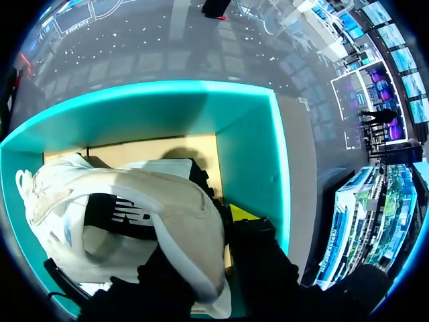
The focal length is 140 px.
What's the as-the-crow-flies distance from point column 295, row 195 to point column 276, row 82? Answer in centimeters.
27.2 cm

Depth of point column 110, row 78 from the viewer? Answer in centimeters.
17.5 cm

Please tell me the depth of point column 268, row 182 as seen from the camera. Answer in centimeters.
11.2 cm

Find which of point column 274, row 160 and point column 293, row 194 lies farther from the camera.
point column 293, row 194

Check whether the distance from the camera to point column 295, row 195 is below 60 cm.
yes

